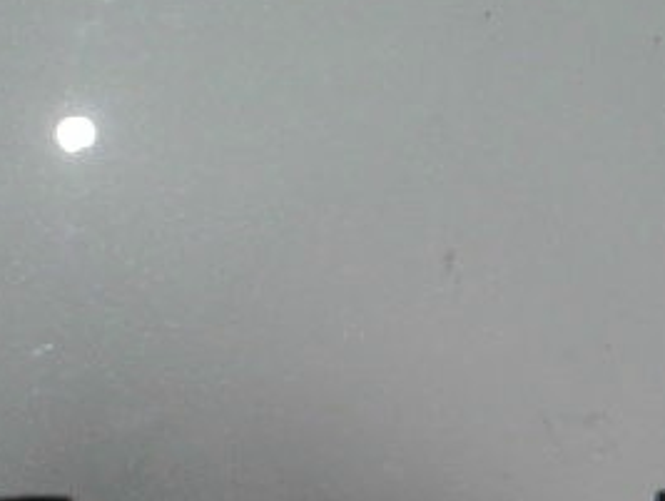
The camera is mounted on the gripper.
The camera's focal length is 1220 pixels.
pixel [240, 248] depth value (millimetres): 369
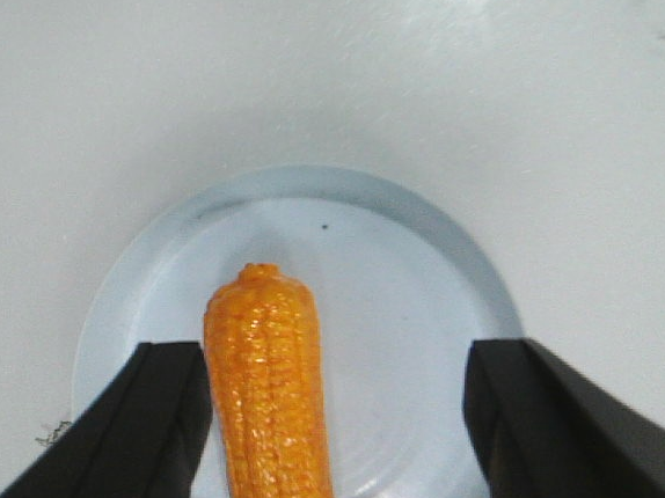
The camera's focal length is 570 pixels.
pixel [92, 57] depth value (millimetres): 242
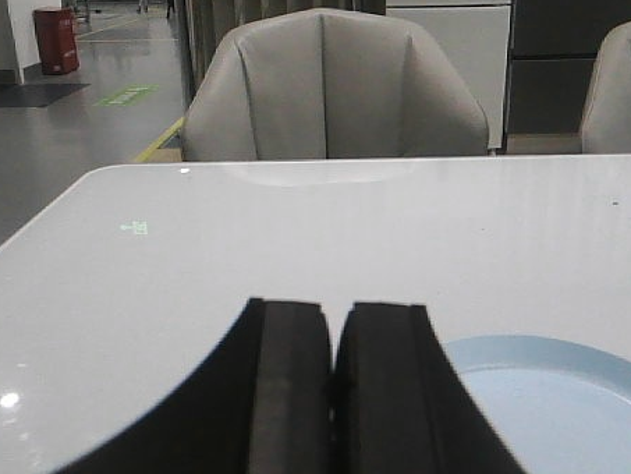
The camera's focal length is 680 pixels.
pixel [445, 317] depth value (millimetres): 520
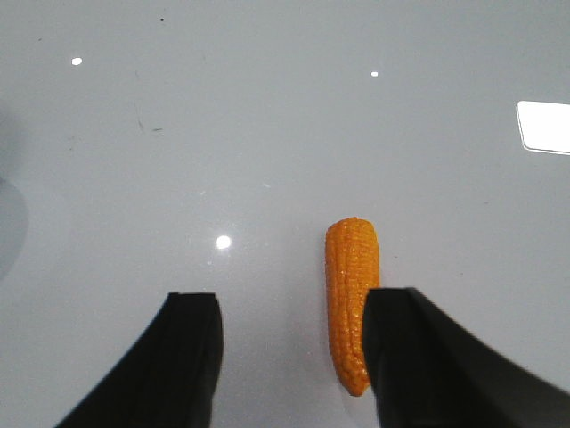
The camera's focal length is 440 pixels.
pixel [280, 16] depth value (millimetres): 620
